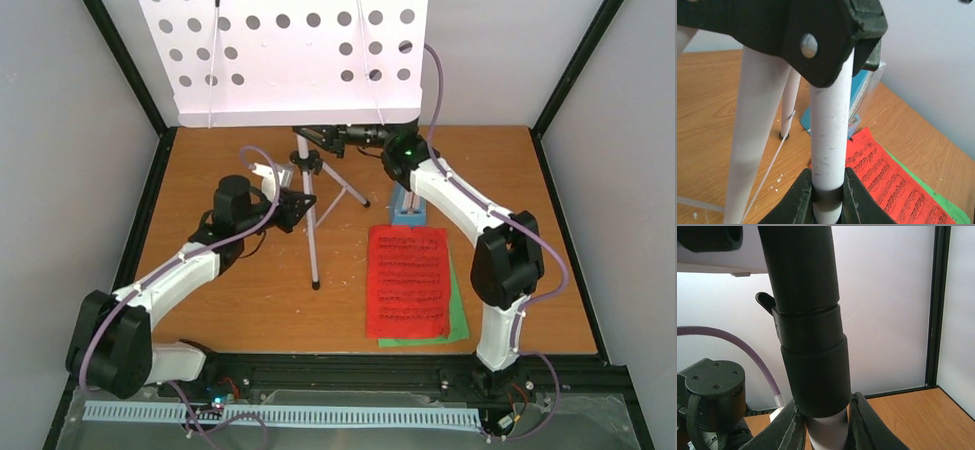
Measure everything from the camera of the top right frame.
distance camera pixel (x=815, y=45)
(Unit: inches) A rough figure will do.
2 in
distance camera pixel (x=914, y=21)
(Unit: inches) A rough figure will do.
25 in
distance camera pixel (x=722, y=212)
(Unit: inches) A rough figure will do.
10 in
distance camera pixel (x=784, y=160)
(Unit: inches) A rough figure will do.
13 in
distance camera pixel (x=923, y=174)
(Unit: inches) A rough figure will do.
18 in
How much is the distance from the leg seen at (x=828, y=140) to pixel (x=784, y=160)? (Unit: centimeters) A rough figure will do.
29 cm
